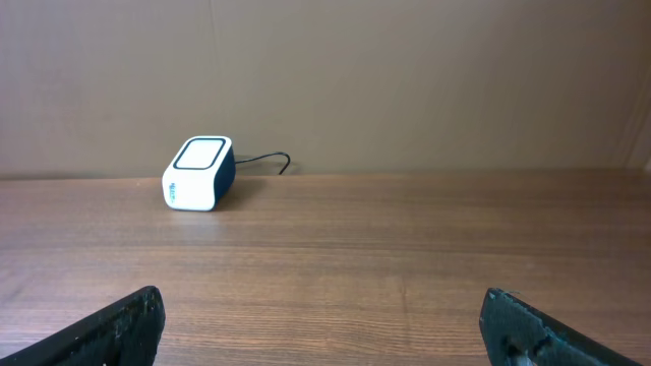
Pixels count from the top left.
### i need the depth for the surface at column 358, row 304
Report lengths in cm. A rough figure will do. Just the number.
34

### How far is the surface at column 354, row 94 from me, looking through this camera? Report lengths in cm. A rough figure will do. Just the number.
58

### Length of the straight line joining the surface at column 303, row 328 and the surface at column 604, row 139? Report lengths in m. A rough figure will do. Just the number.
0.63

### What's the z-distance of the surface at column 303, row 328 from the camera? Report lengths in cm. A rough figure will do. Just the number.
31

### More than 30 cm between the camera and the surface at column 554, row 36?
Yes.

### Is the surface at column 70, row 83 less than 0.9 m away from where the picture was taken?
Yes.

